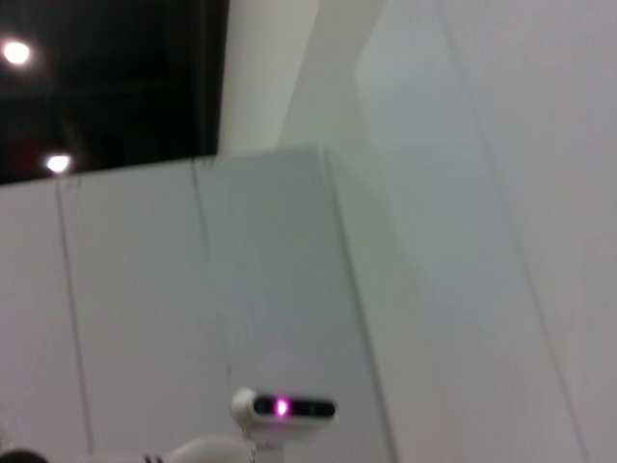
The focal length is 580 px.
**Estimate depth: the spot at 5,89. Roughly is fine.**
4.3 metres

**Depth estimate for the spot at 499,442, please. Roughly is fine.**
0.9 metres

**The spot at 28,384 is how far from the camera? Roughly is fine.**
1.5 metres

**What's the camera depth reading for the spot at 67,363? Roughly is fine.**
1.5 metres

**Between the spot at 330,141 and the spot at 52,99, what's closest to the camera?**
The spot at 330,141

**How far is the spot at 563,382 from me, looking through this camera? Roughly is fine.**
0.7 metres

